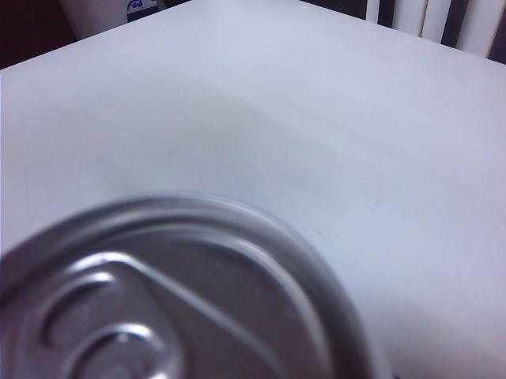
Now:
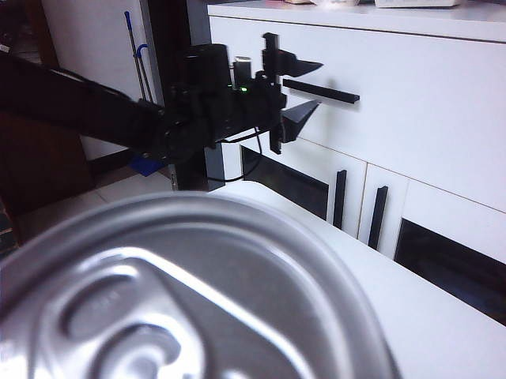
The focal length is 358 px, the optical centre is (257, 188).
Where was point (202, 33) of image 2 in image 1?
out of view
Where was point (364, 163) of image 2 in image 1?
out of view
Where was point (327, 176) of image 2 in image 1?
out of view
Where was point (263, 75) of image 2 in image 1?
out of view
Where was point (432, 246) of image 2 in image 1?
out of view
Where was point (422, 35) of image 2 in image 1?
out of view
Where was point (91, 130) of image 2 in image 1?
moved
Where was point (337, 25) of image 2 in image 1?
out of view
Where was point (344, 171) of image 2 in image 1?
out of view
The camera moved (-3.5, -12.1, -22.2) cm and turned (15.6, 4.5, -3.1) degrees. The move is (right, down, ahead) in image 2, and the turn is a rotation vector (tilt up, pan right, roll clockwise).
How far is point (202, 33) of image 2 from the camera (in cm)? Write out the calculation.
Match in image 1: out of view, so can't triangulate
Depth by eye ≈ 156.5 cm
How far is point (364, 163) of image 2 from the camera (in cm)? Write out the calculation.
Match in image 1: out of view, so can't triangulate
Depth by eye ≈ 57.9 cm
